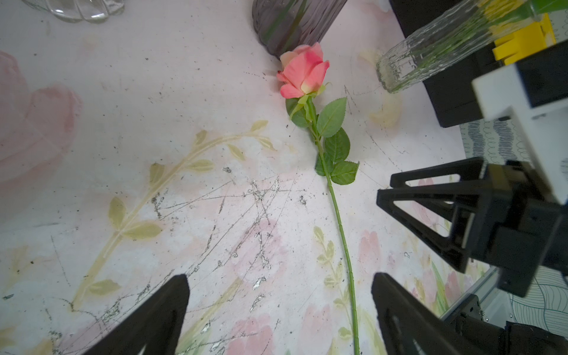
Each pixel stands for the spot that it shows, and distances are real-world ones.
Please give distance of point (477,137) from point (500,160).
8 cm
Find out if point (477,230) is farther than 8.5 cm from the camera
yes
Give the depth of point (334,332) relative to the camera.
28 cm
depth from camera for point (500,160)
56 cm
